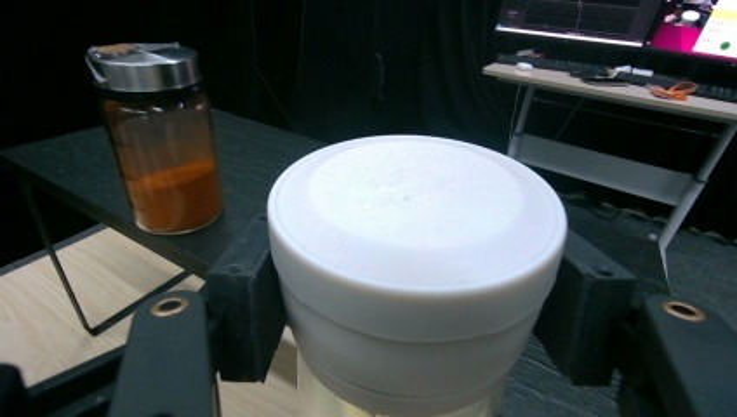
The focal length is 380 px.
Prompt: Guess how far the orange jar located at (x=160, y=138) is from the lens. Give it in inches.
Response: 8.2 inches

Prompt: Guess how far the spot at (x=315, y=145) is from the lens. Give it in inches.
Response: 14.1 inches

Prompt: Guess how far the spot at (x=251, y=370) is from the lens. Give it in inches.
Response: 2.9 inches

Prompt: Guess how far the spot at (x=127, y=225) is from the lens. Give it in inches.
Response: 9.7 inches

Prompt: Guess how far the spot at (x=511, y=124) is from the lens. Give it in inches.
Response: 84.8 inches

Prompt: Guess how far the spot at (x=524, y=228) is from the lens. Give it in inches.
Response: 2.7 inches

